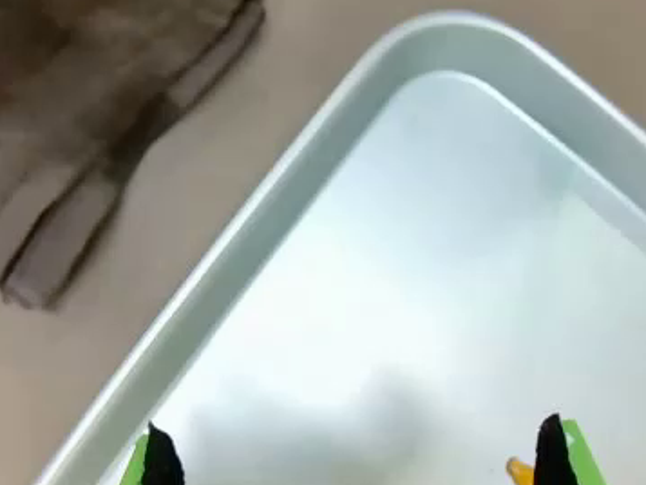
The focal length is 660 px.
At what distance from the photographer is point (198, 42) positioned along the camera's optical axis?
9.56 inches

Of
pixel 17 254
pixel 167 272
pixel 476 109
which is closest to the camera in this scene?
pixel 17 254

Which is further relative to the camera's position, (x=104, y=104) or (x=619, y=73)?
(x=619, y=73)

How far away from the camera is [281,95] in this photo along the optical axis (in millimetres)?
265

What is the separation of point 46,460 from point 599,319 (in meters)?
0.23

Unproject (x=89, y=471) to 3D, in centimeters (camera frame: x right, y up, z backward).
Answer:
(-8.4, -8.2, -21.7)

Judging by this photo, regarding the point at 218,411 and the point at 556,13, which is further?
the point at 556,13

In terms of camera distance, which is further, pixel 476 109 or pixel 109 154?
pixel 476 109

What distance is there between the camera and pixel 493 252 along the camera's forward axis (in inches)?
10.34

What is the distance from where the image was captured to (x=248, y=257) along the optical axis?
0.781ft

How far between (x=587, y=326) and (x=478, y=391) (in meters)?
0.06

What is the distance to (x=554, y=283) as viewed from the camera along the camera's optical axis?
264 mm

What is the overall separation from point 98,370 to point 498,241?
0.17m

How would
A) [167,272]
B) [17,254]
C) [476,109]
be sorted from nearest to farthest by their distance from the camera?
[17,254]
[167,272]
[476,109]

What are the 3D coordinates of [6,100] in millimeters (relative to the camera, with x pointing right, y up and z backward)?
(-125, 56, -237)

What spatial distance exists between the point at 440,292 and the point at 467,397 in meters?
0.04

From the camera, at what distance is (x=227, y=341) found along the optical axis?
243 mm

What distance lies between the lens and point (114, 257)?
0.25m

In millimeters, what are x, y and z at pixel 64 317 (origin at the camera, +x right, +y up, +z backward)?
(-99, -29, -240)

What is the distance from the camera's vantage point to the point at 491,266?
261 millimetres

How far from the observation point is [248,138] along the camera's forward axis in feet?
0.85

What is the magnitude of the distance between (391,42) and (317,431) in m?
0.15

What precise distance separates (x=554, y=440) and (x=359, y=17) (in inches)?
8.23
